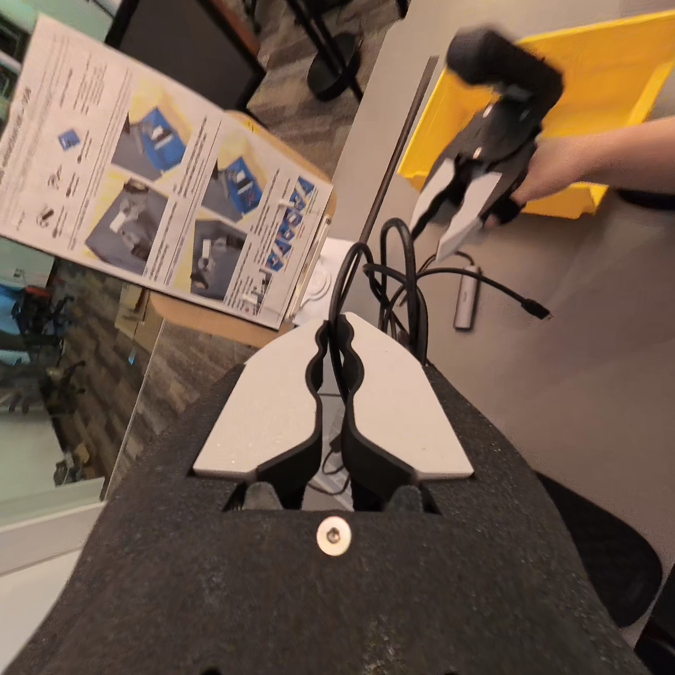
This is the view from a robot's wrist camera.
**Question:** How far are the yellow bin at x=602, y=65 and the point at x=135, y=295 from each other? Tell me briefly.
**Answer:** Looks like 140.1 inches.

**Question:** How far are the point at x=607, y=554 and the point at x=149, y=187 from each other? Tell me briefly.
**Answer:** Looks like 30.4 inches.

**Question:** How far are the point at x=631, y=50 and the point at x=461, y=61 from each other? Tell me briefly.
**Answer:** Looks like 14.2 inches.

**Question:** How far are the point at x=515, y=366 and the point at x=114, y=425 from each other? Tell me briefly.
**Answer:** Looks like 144.9 inches.

